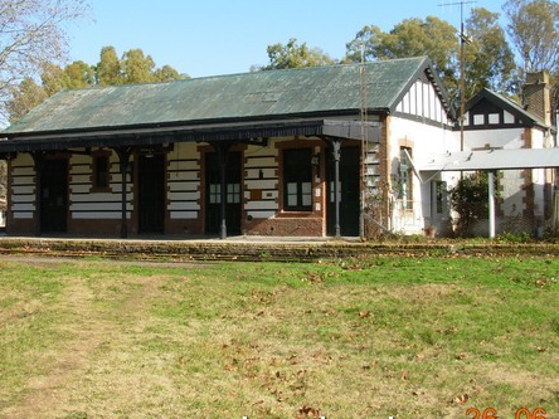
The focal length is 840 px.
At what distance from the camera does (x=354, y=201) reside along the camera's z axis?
81.8 ft

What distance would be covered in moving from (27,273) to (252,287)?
4713 millimetres

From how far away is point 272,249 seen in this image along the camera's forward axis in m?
18.7

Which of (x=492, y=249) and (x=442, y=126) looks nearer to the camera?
(x=492, y=249)

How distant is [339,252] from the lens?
700 inches

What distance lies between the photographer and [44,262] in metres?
18.6

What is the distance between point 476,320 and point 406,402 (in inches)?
122

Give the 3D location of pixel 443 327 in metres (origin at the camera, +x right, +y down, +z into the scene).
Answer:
(2.00, 1.44, 10.49)

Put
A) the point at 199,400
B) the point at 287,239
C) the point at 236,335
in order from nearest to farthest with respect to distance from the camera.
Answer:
the point at 199,400, the point at 236,335, the point at 287,239

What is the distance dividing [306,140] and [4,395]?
56.7ft

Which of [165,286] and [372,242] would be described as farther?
[372,242]

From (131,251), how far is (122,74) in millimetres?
44638

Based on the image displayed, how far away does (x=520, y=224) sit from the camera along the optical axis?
28.7 m

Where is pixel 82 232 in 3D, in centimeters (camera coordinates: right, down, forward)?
(-683, 79, 2885)

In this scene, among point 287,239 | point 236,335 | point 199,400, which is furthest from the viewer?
point 287,239

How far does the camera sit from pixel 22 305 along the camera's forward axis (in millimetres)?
12350

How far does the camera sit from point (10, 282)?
570 inches

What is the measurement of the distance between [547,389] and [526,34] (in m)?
61.0

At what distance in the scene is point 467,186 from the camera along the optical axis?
2826cm

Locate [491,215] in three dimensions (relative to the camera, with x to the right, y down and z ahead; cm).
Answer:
(582, 16, 2355)

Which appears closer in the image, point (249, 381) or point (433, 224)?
point (249, 381)

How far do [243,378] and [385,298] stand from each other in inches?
154

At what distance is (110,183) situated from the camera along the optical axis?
92.6ft
